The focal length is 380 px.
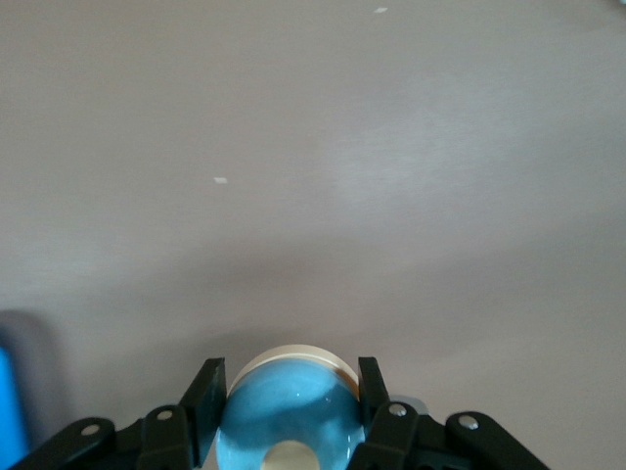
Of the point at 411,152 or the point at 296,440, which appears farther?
the point at 411,152

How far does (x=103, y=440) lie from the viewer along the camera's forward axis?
0.101m

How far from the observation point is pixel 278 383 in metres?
0.136

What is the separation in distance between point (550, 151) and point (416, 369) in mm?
187

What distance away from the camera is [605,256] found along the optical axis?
274 mm

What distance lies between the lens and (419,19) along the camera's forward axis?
268mm

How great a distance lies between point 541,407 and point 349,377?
220 millimetres

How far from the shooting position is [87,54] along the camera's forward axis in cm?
27.2

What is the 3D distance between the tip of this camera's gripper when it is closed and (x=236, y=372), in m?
0.135

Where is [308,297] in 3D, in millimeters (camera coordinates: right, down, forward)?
(-5, 45, 279)

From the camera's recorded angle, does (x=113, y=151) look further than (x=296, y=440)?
Yes

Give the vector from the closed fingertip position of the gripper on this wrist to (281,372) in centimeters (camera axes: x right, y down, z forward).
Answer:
(-0.2, -0.9, -2.4)

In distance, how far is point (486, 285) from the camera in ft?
0.907

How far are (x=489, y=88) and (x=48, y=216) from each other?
0.336 meters

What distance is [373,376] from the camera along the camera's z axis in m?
0.137

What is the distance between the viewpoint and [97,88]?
0.274m

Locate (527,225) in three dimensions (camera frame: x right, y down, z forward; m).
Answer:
(0.155, -0.008, 0.274)

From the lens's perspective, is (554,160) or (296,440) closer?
(296,440)

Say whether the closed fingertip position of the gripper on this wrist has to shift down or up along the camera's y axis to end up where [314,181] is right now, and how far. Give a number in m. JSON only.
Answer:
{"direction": "up", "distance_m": 0.099}

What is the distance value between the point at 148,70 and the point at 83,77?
4.8 cm

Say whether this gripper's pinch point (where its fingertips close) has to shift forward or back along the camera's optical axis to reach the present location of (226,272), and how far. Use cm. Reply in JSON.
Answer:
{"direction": "forward", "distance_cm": 11.5}

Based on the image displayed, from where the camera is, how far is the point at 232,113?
10.76 inches

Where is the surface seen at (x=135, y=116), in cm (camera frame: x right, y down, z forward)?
(-13.1, -8.8, 27.4)

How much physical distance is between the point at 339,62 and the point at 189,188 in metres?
0.142

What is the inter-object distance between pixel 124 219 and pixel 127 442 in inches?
8.03
